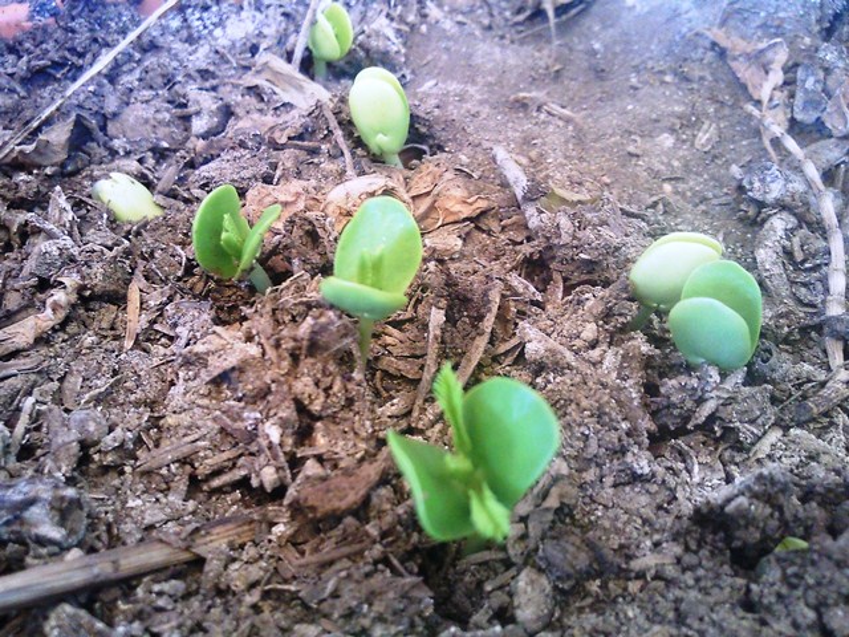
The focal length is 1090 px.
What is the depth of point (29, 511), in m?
0.173
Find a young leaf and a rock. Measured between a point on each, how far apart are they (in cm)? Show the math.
Young leaf: at (510, 435), depth ≈ 15.9 cm
Rock: at (532, 600), depth ≈ 17.0 cm
Offset in the image plane ≈ 2.7 cm
Depth offset = 17.0 − 15.9 = 1.1 cm
Straight-line distance = √(offset in the image plane² + depth offset²) = √(2.7² + 1.1²) = 2.9 cm
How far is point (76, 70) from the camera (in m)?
0.277
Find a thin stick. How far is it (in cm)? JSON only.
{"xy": [831, 235], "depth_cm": 23.7}
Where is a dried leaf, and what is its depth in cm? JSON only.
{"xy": [340, 489], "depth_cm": 17.6}
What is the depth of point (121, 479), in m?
0.188
